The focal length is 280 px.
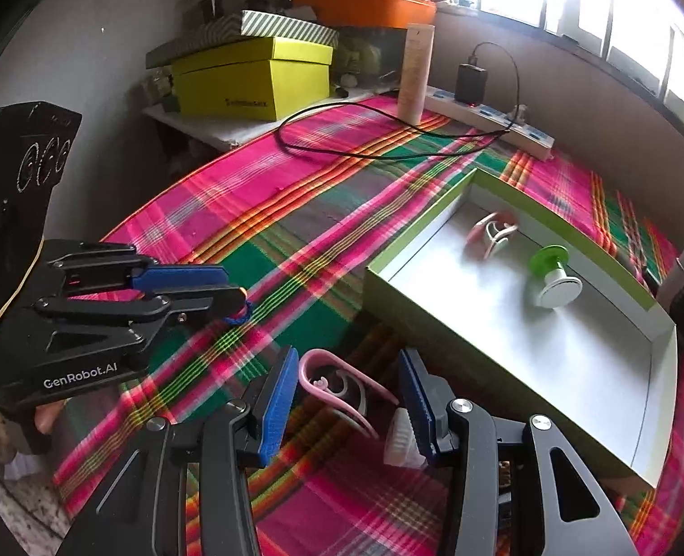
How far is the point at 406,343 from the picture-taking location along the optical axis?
146mm

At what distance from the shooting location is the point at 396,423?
0.344ft

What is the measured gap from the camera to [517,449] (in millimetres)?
58

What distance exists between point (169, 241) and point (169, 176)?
81.9 centimetres

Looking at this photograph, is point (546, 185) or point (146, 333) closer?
point (146, 333)

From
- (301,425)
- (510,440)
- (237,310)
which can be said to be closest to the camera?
(510,440)

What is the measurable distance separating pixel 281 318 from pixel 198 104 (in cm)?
46.6

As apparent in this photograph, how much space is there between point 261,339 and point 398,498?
0.11 metres

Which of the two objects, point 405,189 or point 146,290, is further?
point 405,189

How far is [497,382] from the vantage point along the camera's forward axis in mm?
108

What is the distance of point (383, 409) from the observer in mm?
126

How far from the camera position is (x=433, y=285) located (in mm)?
168

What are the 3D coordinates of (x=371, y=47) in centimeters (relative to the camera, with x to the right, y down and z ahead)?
(5.5, -43.4, 38.7)

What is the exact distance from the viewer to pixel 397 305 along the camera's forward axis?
0.427 ft

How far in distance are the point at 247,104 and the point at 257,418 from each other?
0.42 meters

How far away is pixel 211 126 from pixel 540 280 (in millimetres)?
467

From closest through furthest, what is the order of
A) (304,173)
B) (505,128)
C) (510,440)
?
(510,440), (304,173), (505,128)

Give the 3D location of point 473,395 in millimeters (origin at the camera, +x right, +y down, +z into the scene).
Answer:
(70, 62, 126)

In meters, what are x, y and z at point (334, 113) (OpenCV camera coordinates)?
(-0.011, -0.235, 0.346)

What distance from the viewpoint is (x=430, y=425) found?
6.9cm

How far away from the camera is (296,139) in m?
0.29

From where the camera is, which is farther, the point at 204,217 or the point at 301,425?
the point at 204,217

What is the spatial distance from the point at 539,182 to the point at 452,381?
270 mm
